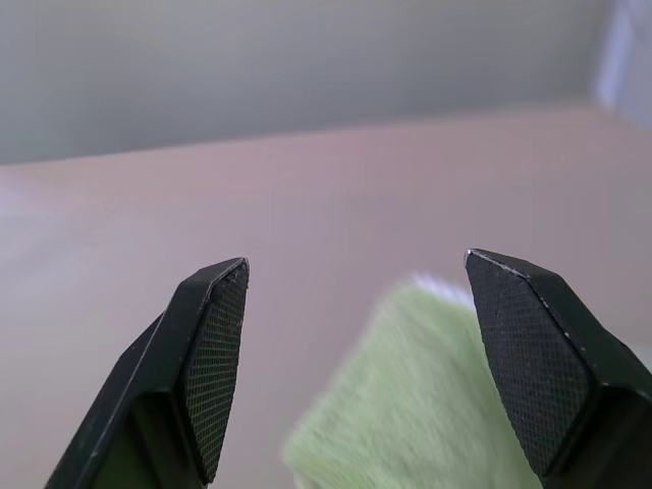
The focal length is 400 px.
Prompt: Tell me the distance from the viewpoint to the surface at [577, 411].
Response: ~61mm

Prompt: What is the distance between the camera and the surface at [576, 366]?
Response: ~61mm

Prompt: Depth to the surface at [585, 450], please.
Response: ~61mm

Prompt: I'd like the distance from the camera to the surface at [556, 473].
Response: ~66mm

